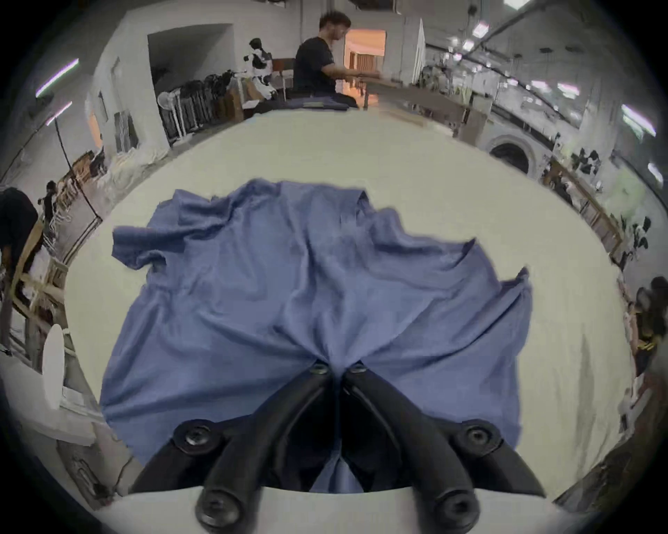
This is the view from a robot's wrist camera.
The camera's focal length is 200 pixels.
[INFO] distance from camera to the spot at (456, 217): 27 cm
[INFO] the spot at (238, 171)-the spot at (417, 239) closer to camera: the spot at (417, 239)
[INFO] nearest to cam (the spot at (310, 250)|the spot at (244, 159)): the spot at (310, 250)
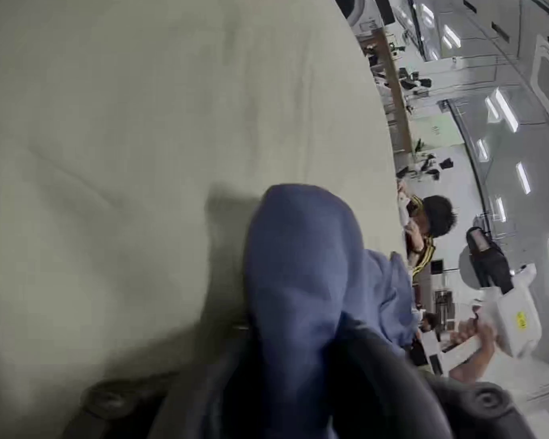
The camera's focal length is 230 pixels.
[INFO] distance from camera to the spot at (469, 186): 625 cm
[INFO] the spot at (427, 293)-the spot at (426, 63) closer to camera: the spot at (427, 293)
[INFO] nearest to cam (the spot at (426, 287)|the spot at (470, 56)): the spot at (426, 287)
